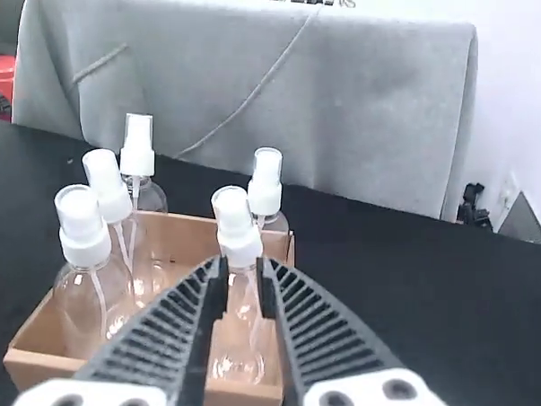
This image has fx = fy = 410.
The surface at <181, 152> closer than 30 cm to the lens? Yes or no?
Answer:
no
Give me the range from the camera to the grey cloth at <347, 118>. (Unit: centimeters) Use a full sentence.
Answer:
Looking through the camera, the grey cloth at <347, 118> is about 48 cm away.
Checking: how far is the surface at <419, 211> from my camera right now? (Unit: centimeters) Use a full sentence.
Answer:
Along the camera's viewing axis, the surface at <419, 211> is 49 cm out.
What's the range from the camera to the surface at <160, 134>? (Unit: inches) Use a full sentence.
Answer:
The surface at <160, 134> lies at roughly 20 in from the camera.
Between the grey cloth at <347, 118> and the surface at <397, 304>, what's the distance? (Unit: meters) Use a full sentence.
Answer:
In the real scene, the grey cloth at <347, 118> and the surface at <397, 304> are separated by 0.23 m, point to point.
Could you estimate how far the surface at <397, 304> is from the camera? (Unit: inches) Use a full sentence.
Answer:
The camera is separated from the surface at <397, 304> by 14 in.
